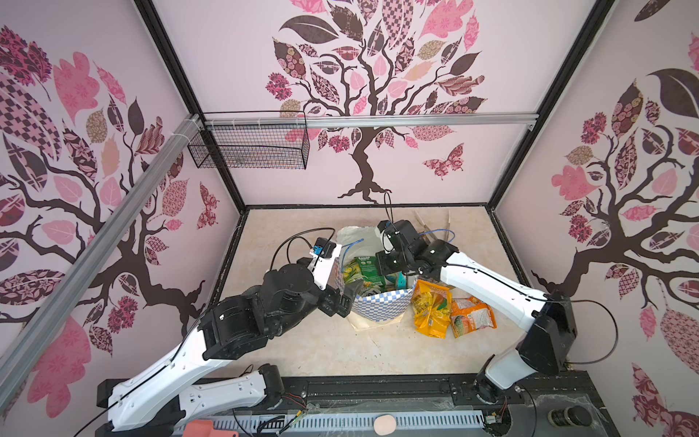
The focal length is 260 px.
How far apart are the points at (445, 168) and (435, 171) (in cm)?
4.3
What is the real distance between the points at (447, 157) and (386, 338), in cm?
75.9
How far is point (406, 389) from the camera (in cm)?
77.6
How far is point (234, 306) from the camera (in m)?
0.404
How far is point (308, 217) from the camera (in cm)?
121.2
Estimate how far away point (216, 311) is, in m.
0.404
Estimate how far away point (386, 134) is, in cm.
101.8
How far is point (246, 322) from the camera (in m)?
0.395
